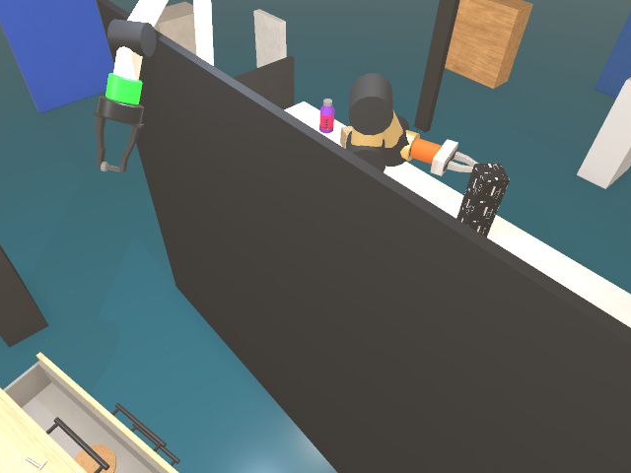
The spot at (203, 1) is it farther from camera than the spot at (70, 261)? -> Nope.
How far away does the bottle at (326, 116) sit from the point where this was shot in m? -> 1.66
Tell me the distance between the box at (483, 196) and the bottle at (326, 116). [m] -> 0.65
